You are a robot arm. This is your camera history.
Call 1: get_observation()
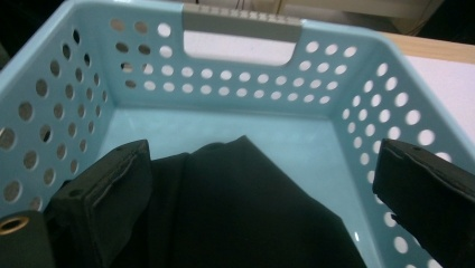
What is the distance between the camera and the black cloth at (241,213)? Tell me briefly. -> Roughly 0.163 m.
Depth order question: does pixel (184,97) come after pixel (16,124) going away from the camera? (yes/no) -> Yes.
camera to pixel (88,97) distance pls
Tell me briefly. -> Close to 0.160 m.
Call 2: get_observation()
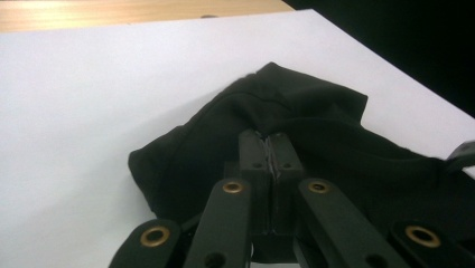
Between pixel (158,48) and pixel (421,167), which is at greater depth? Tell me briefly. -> The more distant is pixel (158,48).
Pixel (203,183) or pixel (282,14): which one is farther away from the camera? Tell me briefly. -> The more distant is pixel (282,14).
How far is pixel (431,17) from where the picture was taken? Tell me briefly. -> 0.570 m from the camera.
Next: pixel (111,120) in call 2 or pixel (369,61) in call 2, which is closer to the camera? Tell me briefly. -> Pixel (111,120) in call 2 is closer.
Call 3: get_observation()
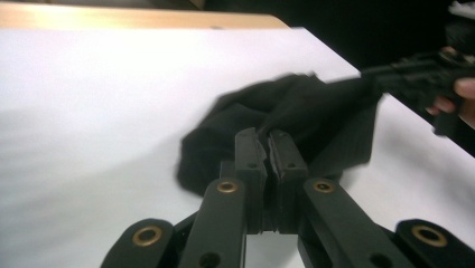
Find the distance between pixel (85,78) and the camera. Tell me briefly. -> The camera is 0.258 m from pixel (85,78).
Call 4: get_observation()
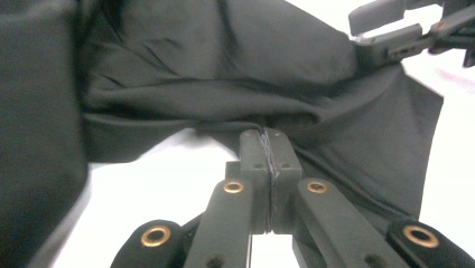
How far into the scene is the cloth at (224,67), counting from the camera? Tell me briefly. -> Depth: 0.165 m.
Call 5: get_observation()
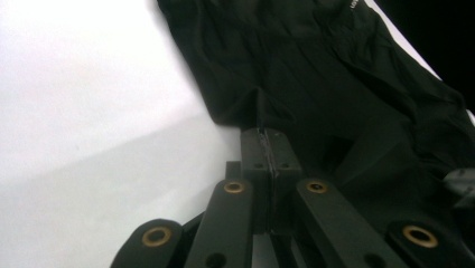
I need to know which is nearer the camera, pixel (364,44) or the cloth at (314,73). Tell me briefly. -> Looks like the cloth at (314,73).
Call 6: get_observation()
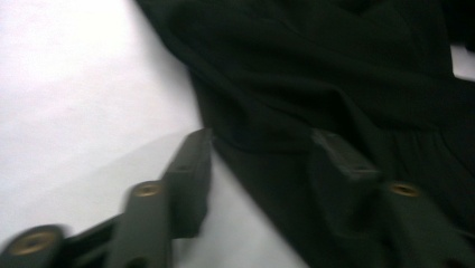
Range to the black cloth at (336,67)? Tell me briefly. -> 0.166 m or so.
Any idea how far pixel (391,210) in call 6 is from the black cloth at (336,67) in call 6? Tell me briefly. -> I get 0.128 m.
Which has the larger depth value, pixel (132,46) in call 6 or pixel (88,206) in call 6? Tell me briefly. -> It would be pixel (132,46) in call 6.
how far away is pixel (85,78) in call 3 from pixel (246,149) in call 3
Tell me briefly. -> Looks like 0.242 m.
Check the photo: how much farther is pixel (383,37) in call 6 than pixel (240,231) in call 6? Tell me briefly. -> 0.086 m behind.
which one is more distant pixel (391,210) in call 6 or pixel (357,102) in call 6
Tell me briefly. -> Pixel (357,102) in call 6, it's more distant.
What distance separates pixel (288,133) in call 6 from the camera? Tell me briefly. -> The camera is 0.114 m from pixel (288,133) in call 6.
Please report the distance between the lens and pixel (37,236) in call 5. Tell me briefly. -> About 0.090 m from the camera.
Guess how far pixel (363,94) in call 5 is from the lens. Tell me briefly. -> Maybe 0.227 m.
